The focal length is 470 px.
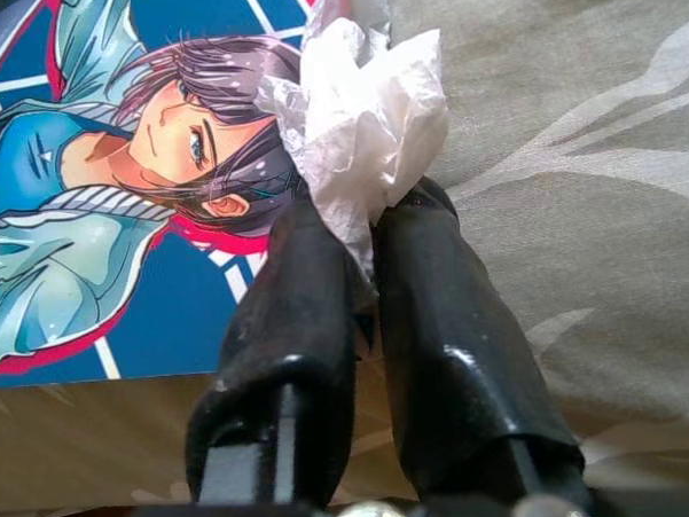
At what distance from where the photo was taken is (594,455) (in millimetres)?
108

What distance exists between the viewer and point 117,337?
9.8cm

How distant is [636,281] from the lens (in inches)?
3.64

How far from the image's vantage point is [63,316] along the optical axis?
3.96 inches

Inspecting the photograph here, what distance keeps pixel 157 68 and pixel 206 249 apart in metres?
0.050

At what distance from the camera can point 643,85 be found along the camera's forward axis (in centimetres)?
9.6

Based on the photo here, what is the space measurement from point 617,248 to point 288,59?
0.267 feet

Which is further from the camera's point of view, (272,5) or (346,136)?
(272,5)

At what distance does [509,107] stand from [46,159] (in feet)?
0.361

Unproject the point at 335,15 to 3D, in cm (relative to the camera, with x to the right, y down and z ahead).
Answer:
(-0.2, -5.4, 10.3)

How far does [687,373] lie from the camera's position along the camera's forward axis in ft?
0.311

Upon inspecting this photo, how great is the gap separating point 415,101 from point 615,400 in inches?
3.02

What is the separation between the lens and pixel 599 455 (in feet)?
0.354

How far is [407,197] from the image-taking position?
92 millimetres

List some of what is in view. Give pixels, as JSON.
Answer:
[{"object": "crumpled white tissue", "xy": [368, 98]}]

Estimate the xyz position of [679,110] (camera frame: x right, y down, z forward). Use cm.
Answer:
(6.9, -3.1, 9.4)
